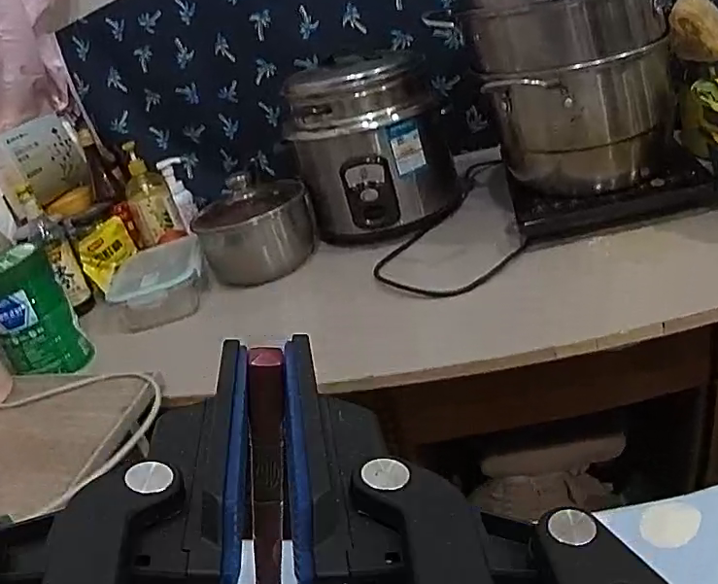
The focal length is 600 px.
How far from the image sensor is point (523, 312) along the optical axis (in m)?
0.645

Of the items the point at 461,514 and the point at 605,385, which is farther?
the point at 605,385

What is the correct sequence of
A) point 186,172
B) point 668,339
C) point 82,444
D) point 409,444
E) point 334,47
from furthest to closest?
point 186,172 > point 334,47 > point 409,444 > point 668,339 > point 82,444

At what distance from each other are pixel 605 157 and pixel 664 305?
225 millimetres

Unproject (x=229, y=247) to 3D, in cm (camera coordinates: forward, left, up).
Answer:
(87.8, 19.1, 6.5)

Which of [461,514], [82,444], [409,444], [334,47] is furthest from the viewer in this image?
[334,47]

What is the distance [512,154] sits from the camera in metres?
0.790

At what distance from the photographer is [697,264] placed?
60.9 centimetres

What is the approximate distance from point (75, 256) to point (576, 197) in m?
0.800

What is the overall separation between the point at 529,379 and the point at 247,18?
2.621 feet

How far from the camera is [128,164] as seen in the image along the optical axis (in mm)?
1055

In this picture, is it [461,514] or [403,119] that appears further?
[403,119]

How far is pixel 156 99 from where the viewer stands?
114.7 cm

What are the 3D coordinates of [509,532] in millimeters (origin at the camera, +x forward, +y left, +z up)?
(81, -22, -35)

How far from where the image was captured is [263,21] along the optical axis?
3.343ft

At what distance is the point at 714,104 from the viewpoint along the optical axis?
0.613 meters

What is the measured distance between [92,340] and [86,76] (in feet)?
2.012

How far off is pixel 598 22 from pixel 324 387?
520mm

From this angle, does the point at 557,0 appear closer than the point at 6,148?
Yes

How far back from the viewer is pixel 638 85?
0.658 meters

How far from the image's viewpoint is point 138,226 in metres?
1.032

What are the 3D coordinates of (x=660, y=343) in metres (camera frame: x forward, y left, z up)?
(0.677, -0.372, -0.073)

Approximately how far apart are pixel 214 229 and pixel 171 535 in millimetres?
834
